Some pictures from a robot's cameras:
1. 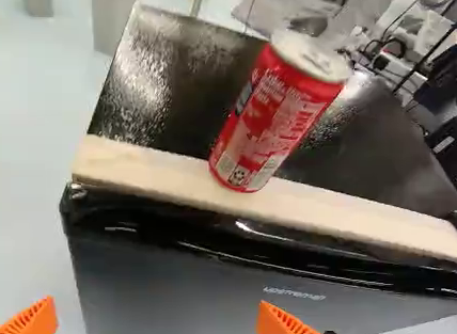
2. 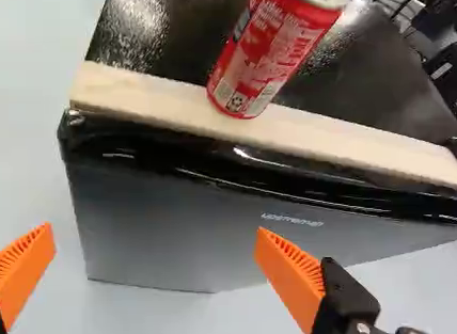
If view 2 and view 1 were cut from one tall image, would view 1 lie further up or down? up
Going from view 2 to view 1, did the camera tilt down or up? up
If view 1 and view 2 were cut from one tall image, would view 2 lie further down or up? down
